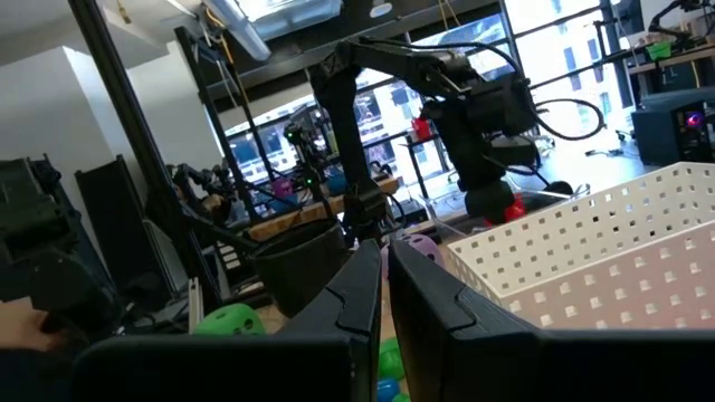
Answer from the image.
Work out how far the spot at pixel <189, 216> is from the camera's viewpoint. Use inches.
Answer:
Around 29.2 in.
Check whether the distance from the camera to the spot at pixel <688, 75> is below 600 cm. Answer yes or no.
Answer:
Yes.
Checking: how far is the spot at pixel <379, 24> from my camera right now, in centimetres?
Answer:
Around 405.7 cm.
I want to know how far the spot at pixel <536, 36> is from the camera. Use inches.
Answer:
Around 159.0 in.
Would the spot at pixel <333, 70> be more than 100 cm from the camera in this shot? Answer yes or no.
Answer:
No.
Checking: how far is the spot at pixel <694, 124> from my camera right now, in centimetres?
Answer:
Around 281.1 cm.
